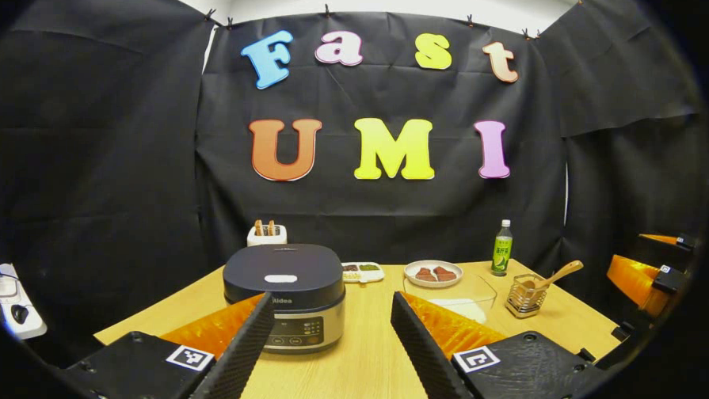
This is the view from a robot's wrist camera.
* **the point at (287, 57) depth:** 98.7 cm
* **rice cooker in frame:** yes
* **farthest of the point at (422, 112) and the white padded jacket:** not in view
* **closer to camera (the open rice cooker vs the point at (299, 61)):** can't see any open rice cooker
